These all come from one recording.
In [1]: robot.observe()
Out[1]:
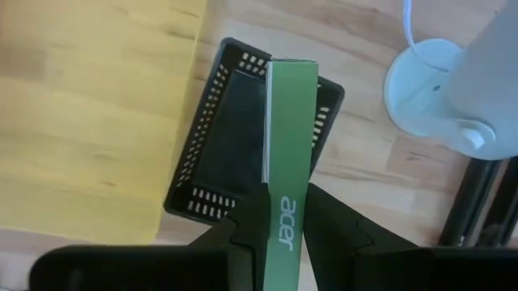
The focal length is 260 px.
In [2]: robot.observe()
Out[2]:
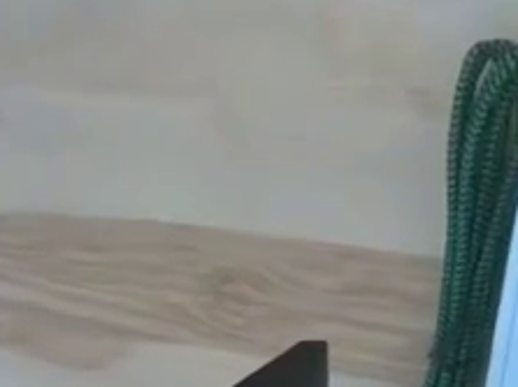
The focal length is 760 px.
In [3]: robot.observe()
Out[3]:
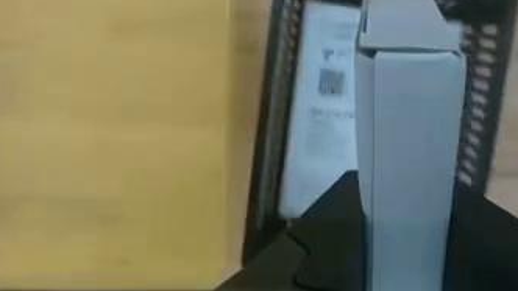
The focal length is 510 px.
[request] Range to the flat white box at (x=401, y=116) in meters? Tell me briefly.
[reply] The flat white box at (x=401, y=116) has a depth from the camera of 0.073 m.
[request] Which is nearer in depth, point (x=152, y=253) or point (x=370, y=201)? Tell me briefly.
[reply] Between point (x=152, y=253) and point (x=370, y=201), the one more in the foreground is point (x=370, y=201).
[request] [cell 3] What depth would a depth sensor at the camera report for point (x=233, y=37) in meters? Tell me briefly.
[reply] The range from the camera to point (x=233, y=37) is 0.282 m.
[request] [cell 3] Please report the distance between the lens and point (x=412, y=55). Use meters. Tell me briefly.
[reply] The distance from the camera to point (x=412, y=55) is 0.070 m.
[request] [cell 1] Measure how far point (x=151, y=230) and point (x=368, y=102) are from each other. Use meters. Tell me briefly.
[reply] The 3D distance between point (x=151, y=230) and point (x=368, y=102) comes to 0.275 m.
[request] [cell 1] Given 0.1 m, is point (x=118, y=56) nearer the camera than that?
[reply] no
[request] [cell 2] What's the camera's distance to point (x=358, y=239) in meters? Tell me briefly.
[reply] In camera coordinates, point (x=358, y=239) has a depth of 0.244 m.
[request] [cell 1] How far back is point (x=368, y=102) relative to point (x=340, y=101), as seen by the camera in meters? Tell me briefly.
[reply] Point (x=368, y=102) sits deeper in the scene than point (x=340, y=101), by 0.054 m.
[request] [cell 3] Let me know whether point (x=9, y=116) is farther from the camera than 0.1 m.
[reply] yes
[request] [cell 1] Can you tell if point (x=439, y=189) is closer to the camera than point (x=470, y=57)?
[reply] no
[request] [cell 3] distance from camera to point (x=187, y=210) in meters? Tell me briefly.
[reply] The range from the camera to point (x=187, y=210) is 0.305 m.
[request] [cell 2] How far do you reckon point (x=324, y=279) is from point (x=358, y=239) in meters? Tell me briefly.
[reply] A straight line from point (x=324, y=279) to point (x=358, y=239) would be 0.020 m long.
